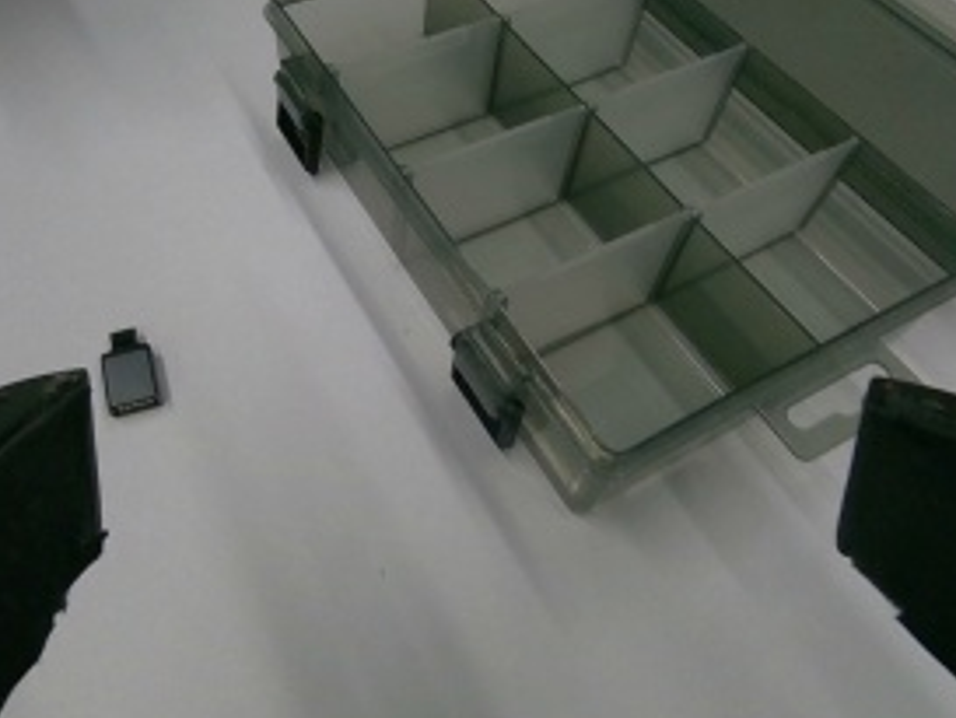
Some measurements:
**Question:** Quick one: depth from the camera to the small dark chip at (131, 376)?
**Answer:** 21.6 cm

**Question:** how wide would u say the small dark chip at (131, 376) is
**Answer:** 1.6 cm

